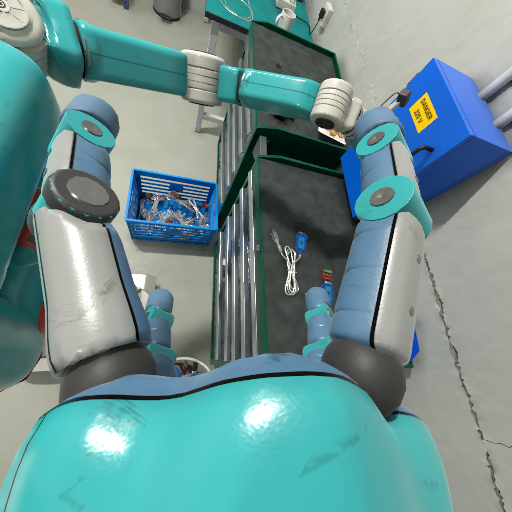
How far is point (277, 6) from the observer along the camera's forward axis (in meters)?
1.454

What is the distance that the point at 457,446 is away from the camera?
0.607m

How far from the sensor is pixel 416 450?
4.3 cm

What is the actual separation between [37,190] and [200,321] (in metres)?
1.173

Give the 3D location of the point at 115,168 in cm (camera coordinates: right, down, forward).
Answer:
(-90.7, -56.5, 153.6)

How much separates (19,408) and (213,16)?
2.042 metres

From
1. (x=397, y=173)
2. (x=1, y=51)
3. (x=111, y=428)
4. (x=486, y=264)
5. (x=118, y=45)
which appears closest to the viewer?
(x=111, y=428)

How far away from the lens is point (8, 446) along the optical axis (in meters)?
0.959

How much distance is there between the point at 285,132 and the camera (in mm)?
874

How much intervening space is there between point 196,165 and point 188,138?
25.2cm

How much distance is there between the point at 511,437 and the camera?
20.37 inches

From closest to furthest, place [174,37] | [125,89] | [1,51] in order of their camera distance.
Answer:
[1,51] → [125,89] → [174,37]

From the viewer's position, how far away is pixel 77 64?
0.376 metres

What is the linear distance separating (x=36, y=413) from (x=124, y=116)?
180.3cm

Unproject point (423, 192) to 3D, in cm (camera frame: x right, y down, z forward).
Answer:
(48.8, -18.5, 69.4)

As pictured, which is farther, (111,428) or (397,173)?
(397,173)

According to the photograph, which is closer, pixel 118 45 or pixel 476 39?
pixel 118 45

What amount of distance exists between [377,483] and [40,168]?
43.2 cm

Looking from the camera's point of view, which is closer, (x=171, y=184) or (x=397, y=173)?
(x=397, y=173)

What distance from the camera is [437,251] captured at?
0.699m

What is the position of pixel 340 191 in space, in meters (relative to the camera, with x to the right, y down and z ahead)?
(0.317, -0.242, 0.891)

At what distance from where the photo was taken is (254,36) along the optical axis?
3.472 feet

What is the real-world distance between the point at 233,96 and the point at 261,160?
11.83 inches
